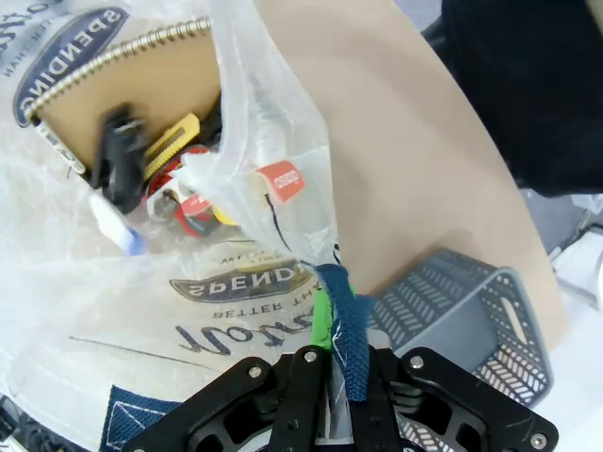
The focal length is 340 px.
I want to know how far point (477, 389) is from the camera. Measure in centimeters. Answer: ~7.9 centimeters
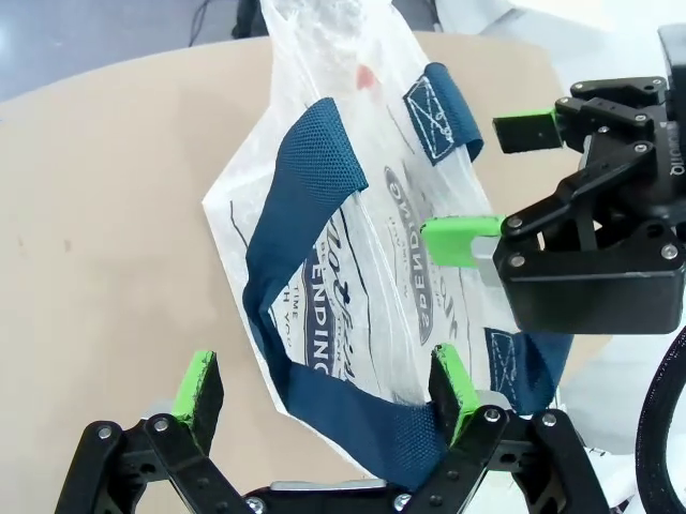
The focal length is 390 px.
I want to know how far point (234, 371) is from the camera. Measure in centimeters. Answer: ~38.1 centimeters
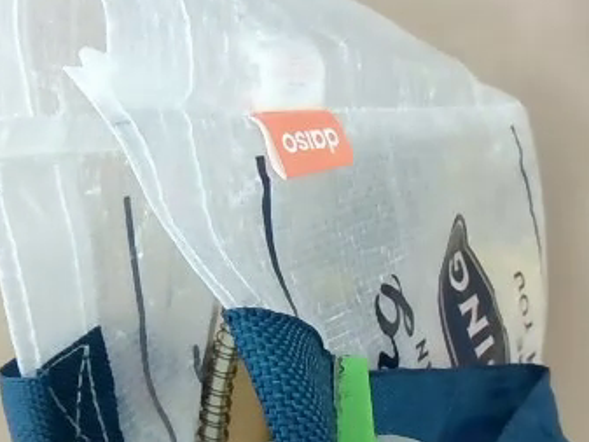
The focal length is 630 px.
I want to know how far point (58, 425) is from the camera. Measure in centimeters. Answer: ~11.9 centimeters
